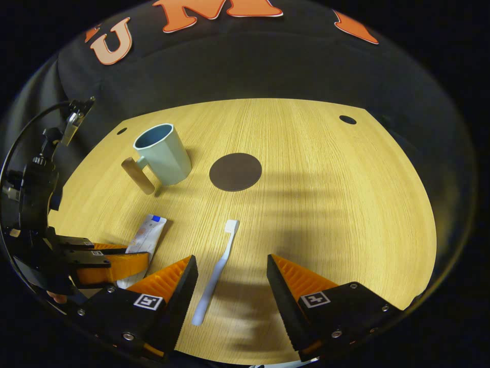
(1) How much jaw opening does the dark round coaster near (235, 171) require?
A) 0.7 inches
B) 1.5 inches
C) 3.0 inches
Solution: C) 3.0 inches
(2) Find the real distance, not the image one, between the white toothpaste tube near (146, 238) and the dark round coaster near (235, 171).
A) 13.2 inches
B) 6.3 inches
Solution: B) 6.3 inches
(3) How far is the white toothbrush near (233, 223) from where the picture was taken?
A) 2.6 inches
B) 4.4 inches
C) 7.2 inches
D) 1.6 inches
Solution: C) 7.2 inches
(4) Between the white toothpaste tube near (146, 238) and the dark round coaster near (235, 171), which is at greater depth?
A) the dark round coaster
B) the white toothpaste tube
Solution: A) the dark round coaster
